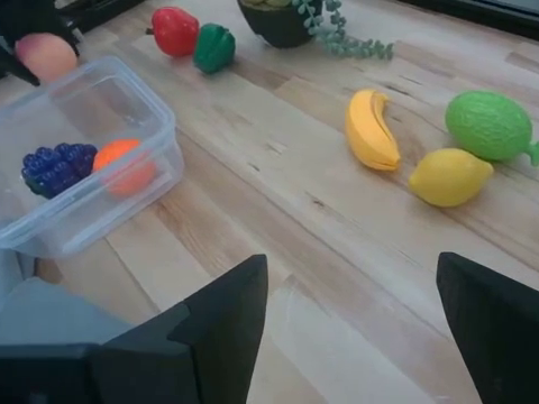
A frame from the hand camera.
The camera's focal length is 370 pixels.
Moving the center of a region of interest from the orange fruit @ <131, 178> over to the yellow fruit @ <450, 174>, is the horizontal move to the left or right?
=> right
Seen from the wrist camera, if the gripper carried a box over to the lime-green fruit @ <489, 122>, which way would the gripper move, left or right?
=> right
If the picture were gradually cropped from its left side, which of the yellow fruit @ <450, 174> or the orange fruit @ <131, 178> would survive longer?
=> the yellow fruit
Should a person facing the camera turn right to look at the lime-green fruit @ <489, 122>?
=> no
